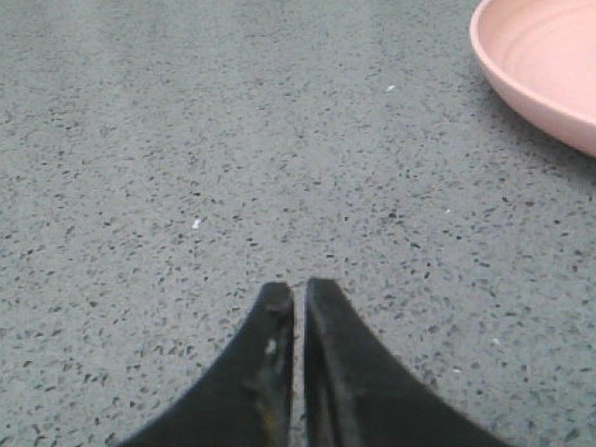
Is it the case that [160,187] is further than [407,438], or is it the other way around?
[160,187]

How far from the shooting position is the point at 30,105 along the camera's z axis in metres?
0.309

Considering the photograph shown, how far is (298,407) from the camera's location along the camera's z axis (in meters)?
0.110

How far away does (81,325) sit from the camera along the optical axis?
18.6 centimetres

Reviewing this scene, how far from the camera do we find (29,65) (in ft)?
1.154

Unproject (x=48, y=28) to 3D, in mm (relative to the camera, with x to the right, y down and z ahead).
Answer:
(-163, -127, 400)

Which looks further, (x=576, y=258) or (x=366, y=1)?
(x=366, y=1)

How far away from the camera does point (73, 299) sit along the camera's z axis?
195 mm

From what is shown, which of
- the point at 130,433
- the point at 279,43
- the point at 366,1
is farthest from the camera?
the point at 366,1

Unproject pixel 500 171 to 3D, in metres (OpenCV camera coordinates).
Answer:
(0.073, -0.019, 0.225)

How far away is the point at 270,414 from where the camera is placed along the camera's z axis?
70mm

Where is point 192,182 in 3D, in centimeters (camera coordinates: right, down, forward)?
(-4.1, -1.6, 24.0)

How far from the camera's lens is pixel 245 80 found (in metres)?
0.308

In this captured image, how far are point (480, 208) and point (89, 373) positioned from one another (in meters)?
0.131

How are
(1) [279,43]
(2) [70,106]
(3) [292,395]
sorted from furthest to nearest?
(1) [279,43]
(2) [70,106]
(3) [292,395]

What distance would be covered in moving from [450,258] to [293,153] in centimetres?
8.4

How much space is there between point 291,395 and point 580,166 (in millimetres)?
171

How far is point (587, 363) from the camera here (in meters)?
0.159

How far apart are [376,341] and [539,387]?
0.275 ft

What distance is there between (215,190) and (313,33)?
0.510 feet

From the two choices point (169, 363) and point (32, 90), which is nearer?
point (169, 363)

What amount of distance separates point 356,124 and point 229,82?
80mm

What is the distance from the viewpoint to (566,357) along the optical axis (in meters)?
0.161
